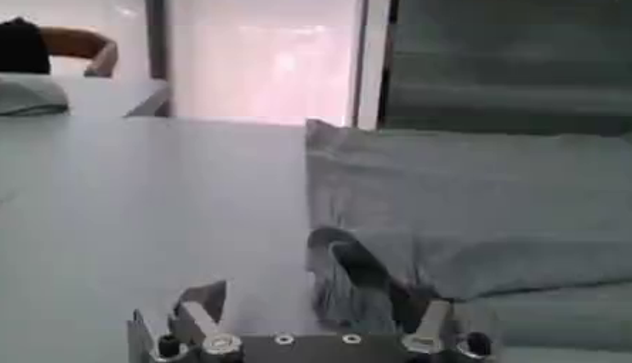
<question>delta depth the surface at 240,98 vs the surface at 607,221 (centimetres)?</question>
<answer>131.6 centimetres.</answer>
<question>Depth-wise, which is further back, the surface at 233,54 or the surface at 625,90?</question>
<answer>The surface at 233,54.</answer>
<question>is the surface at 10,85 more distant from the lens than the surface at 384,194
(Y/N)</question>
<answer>Y.</answer>
